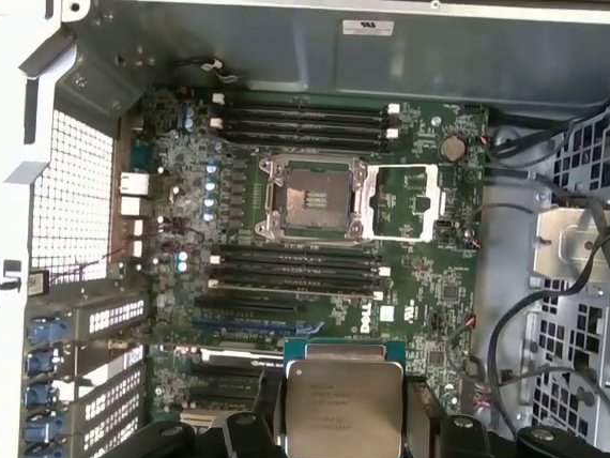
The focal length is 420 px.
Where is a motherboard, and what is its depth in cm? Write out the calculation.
Position in the image: (311, 214)
Edge pixels: (149, 252), (474, 269)
Size in pixels = √((474 - 149)² + (269 - 252)²) = 325 px
True size ≈ 28.6 cm
Depth = focal length · true size / size in pixels = 420 · 28.6 / 325 = 37.0 cm
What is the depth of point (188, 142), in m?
0.371
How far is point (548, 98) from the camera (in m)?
0.348
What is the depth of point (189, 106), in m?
0.370
